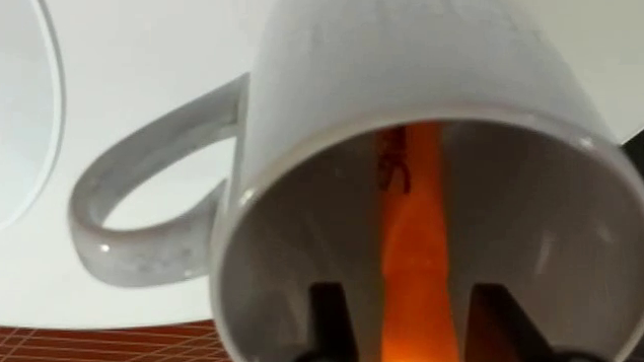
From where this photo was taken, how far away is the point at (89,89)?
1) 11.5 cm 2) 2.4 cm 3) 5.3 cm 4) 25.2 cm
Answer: 4
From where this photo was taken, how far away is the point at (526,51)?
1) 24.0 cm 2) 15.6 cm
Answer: 2
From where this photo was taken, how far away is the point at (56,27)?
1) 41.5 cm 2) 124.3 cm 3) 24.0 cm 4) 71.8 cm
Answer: 3
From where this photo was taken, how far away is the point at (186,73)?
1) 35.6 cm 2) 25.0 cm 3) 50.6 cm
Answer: 2
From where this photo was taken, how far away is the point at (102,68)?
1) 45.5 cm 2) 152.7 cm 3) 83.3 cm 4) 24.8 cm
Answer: 4
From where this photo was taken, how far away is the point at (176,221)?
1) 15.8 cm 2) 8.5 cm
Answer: 1
